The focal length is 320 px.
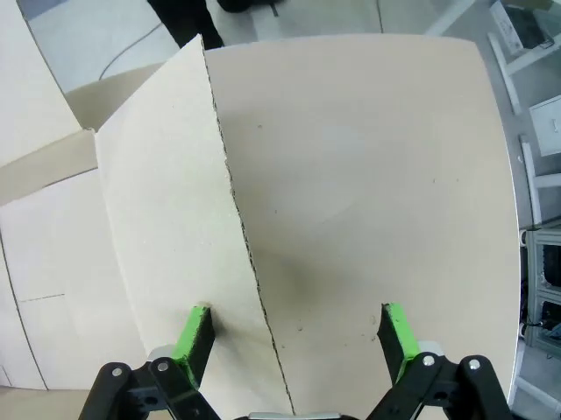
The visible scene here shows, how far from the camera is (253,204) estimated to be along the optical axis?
0.305 m

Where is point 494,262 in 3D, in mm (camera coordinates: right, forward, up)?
(263, 325, -55)

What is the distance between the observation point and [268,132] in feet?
1.002

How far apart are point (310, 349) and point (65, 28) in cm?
165.5

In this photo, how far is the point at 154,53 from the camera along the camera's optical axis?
107.5 centimetres

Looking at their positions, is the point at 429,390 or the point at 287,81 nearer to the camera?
the point at 429,390

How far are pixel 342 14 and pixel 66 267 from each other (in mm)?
1416

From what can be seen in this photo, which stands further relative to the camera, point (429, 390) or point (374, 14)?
point (374, 14)

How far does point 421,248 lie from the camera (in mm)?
317

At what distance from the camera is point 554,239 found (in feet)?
3.294

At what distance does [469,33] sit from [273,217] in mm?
1615

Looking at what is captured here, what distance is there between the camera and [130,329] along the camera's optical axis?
0.297 m

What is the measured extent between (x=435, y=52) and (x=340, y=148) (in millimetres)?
182

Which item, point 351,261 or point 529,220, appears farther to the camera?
point 529,220

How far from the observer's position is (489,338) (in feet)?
1.071

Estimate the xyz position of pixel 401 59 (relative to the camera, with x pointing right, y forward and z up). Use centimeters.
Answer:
(13.9, 31.3, 18.3)

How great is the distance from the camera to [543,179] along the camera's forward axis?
1.137 metres

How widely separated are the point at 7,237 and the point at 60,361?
167 mm

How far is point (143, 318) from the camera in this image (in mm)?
196

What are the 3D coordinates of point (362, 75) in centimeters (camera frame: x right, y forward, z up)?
(8.8, 31.0, 15.4)

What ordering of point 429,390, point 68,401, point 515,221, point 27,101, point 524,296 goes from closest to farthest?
point 429,390 < point 27,101 < point 68,401 < point 515,221 < point 524,296

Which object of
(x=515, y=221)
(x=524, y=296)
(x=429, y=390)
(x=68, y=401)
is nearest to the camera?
(x=429, y=390)

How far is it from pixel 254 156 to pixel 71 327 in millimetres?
285
